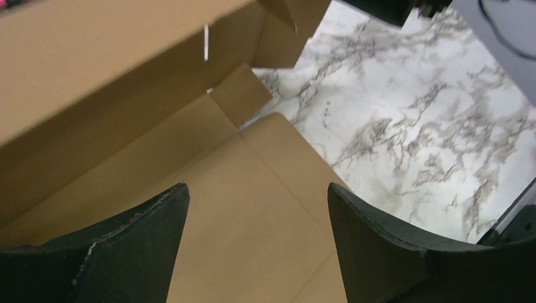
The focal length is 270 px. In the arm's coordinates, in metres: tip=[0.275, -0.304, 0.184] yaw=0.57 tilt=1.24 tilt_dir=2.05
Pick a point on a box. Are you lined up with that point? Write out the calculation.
Box: at (168, 94)
Going straight down, the gripper lands at: (223, 223)
Error right in the picture ≈ -0.066 m
Error up in the picture ≈ 0.109 m
Picture right, in the arm's axes = (cos(yaw), sin(yaw)) = (cos(0.57), sin(0.57)) = (0.842, 0.540)
Picture up, in the arm's axes = (-sin(yaw), cos(yaw)) = (-0.540, 0.842)
Move = error right * picture right + error up * picture up = -0.066 * (0.842, 0.540) + 0.109 * (-0.540, 0.842) = (-0.114, 0.056) m
Goal = tip + move = (0.275, -0.304) + (-0.114, 0.056) = (0.161, -0.248) m
Distance to move = sqrt((-0.114)^2 + 0.056^2) = 0.127 m
Lined up (within 0.02 m)? 0.127 >= 0.02, so no
